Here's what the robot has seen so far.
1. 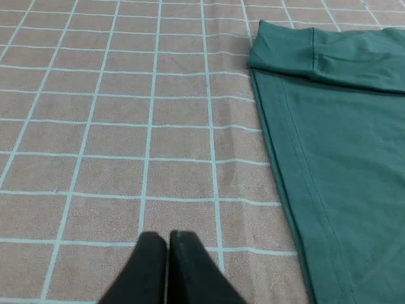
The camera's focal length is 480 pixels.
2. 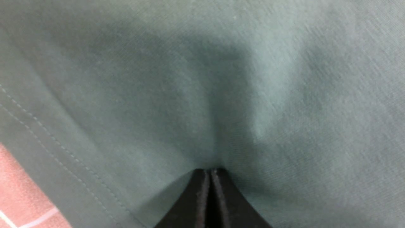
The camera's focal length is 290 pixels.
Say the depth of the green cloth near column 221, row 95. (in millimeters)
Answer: 100
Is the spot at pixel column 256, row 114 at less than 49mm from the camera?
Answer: no
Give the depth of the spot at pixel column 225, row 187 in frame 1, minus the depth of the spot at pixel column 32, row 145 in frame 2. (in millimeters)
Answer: 212
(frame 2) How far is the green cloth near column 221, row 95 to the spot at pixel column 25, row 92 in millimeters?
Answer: 75
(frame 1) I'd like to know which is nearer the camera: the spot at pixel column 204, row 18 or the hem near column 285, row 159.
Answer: hem near column 285, row 159
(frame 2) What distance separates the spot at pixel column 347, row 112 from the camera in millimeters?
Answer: 95
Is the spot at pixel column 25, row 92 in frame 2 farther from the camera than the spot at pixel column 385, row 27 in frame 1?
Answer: no
